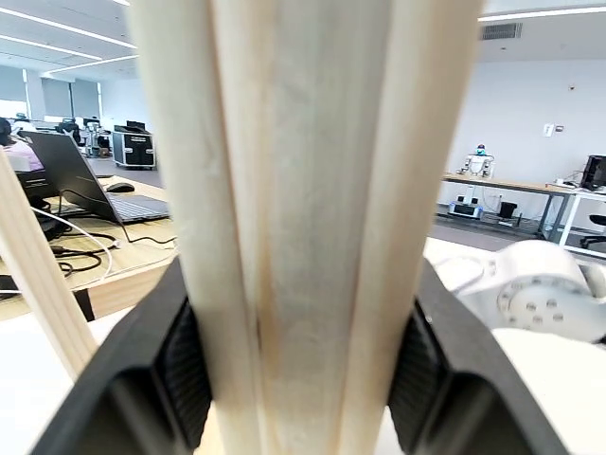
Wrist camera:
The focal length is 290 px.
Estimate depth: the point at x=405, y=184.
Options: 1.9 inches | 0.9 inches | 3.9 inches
1.9 inches

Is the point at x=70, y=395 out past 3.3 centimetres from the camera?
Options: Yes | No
Yes

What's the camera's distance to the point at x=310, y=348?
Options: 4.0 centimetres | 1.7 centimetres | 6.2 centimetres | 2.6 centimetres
6.2 centimetres

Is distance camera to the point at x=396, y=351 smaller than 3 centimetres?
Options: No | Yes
No

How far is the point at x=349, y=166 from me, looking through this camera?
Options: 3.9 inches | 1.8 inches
1.8 inches

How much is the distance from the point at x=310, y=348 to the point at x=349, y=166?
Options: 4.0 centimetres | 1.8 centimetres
4.0 centimetres

